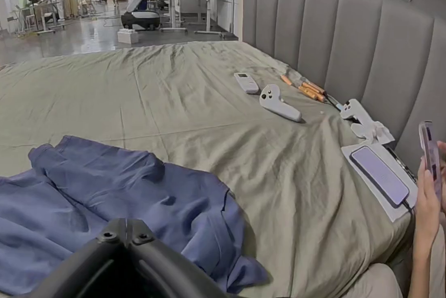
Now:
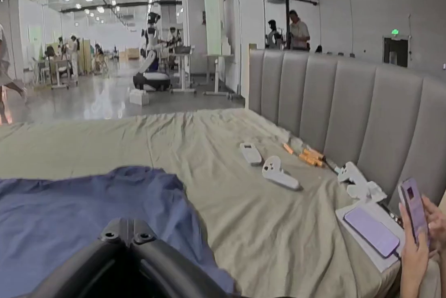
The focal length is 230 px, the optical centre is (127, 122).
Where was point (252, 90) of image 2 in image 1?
[246, 22]
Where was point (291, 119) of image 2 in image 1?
[288, 54]
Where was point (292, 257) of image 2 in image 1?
[298, 194]
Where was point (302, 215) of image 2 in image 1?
[306, 150]
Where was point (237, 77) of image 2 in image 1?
[230, 16]
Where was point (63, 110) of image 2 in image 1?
[50, 54]
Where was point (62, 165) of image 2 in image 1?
[42, 100]
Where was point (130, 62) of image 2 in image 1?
[119, 3]
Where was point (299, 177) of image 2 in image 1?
[300, 109]
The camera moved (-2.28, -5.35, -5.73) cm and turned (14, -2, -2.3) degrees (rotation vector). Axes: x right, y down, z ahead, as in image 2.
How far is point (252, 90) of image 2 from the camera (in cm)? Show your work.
Same point in image 1: (246, 22)
Lens distortion: too large to triangulate
Estimated depth ~ 112.4 cm
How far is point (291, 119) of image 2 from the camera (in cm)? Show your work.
Same point in image 1: (288, 54)
Lens distortion: too large to triangulate
Estimated depth ~ 80.8 cm
